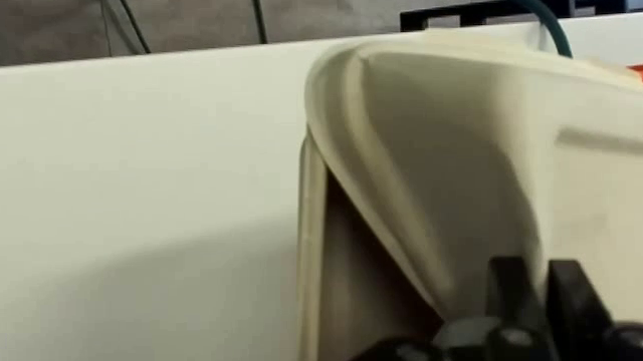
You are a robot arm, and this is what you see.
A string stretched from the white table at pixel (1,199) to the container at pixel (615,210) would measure 20.6 centimeters.
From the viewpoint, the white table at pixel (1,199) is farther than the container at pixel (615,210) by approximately 8.7 centimeters.
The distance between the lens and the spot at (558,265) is 15.8 centimeters.
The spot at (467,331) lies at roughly 14.8 centimeters from the camera.
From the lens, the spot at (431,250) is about 17.1 centimeters away.
